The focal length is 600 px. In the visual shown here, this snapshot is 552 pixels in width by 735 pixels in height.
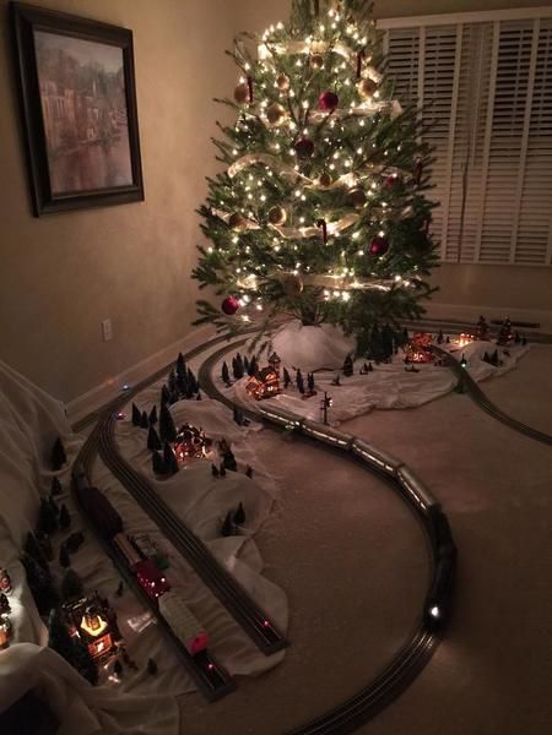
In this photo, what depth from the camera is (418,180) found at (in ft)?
11.5

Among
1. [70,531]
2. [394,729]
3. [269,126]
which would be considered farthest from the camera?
[269,126]

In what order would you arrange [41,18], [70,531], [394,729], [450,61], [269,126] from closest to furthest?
[394,729] → [70,531] → [41,18] → [269,126] → [450,61]

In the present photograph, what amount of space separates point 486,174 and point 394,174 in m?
1.78

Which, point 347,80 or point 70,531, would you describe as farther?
point 347,80

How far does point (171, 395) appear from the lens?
3488 millimetres

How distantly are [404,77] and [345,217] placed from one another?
2000 mm

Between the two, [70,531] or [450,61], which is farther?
[450,61]

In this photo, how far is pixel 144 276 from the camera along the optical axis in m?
4.01

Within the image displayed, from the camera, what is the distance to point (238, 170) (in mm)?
3434

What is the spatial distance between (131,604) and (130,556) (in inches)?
8.0

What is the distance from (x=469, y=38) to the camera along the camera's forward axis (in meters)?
4.48

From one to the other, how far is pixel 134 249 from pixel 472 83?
2867mm

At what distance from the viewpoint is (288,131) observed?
3426mm

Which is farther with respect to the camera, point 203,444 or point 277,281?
point 277,281

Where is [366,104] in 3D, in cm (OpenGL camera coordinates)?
(49, 144, -332)

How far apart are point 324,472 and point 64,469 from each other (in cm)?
121

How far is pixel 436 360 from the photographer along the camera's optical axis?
13.3 feet

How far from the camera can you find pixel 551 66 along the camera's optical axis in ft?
14.3

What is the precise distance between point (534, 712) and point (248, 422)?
1958mm

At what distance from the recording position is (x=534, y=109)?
452 centimetres

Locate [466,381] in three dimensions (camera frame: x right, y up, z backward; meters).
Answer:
(1.17, -0.09, -3.72)

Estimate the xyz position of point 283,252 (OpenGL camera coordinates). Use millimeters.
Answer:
(47, 683, -3600)
